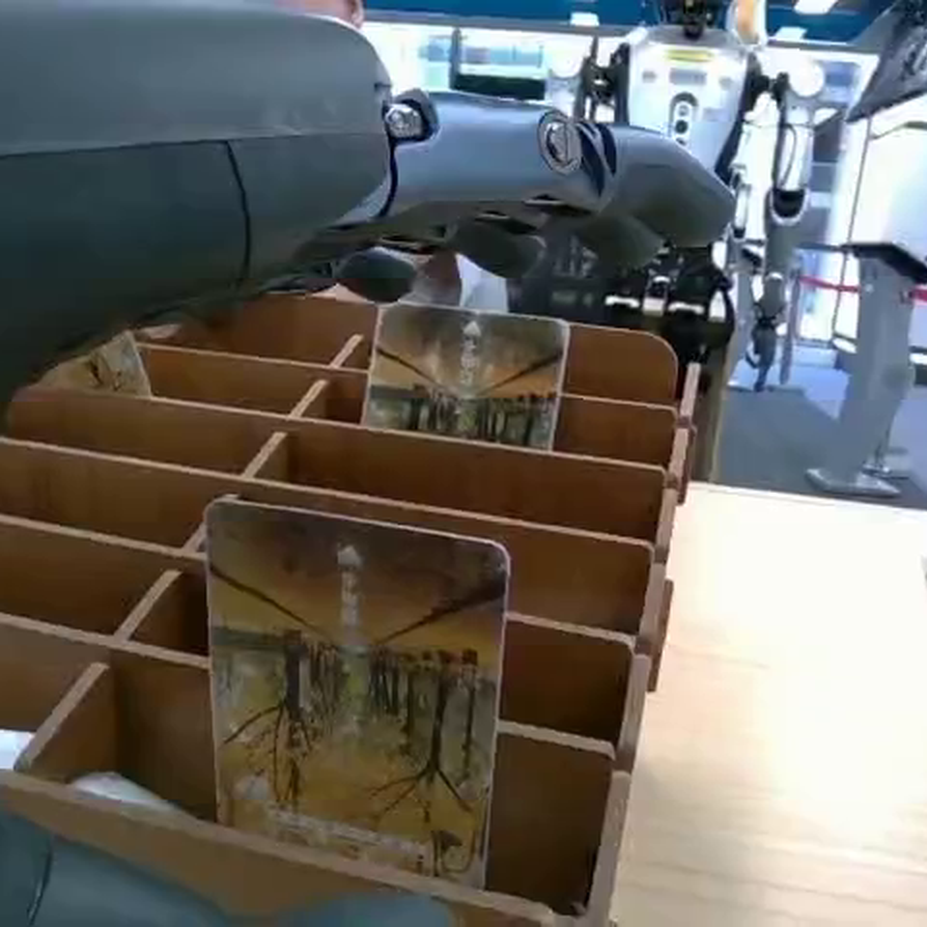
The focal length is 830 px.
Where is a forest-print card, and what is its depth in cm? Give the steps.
Pixel: (354, 603)
Opposite edges: (213, 681), (496, 703)
Apparent size = sqrt((496 - 213)**2 + (703 - 681)**2) = 284 px
Physical size ~ 5.1 cm
Distance = focal length * physical size / apparent size = 830 * 5.1 / 284 = 14.9 cm
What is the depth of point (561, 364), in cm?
21.2
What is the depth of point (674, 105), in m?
1.81
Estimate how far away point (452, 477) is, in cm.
20.1
